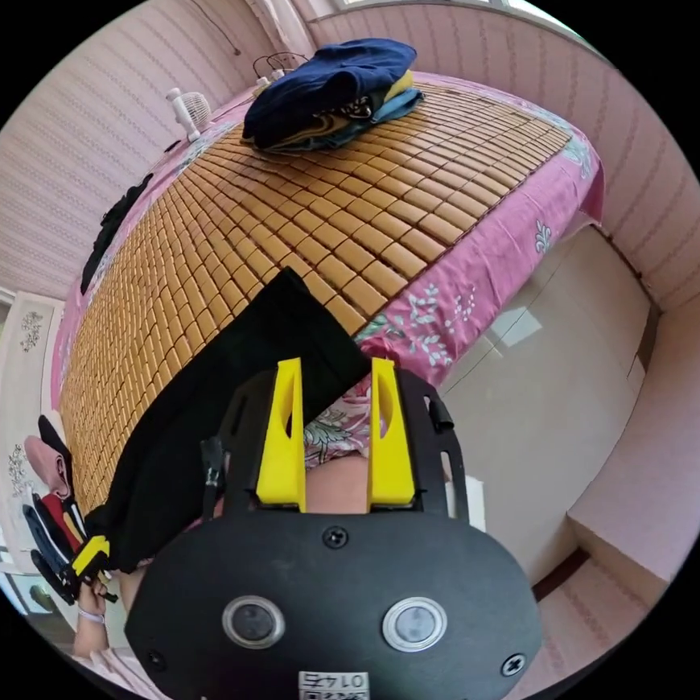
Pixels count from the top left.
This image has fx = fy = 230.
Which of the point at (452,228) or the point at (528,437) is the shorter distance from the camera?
point at (452,228)
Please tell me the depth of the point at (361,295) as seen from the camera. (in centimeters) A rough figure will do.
25
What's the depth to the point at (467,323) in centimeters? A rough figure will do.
25
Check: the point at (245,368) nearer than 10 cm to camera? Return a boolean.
False
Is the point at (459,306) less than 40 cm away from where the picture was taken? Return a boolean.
True
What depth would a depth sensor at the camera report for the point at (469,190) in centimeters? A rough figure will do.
25
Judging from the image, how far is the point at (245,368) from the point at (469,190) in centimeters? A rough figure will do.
39
